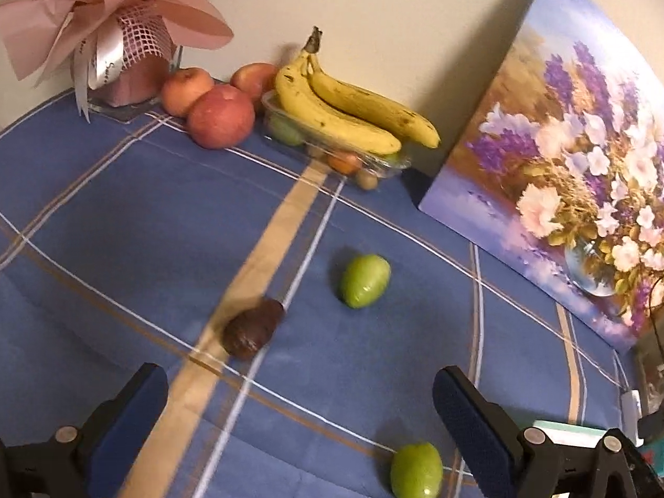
If a loop walks image rows from top to bottom, which of the pink bouquet or the green fruit near 417,464 does it hit first?
A) the green fruit
B) the pink bouquet
B
If this picture were rotated 90 degrees counterclockwise, which of the green fruit near 417,464 or the pink bouquet would be further left?
A) the green fruit
B) the pink bouquet
B
Suppose the green fruit near 417,464 stays put and the pink bouquet is blown away from it. Would the pink bouquet drift to the right in the photo?
A) no
B) yes
A
Dragging a cursor across the photo from the left edge to the right edge, which would it pass first, the pink bouquet or the dark wrinkled fruit near 254,327?
A) the pink bouquet
B) the dark wrinkled fruit
A
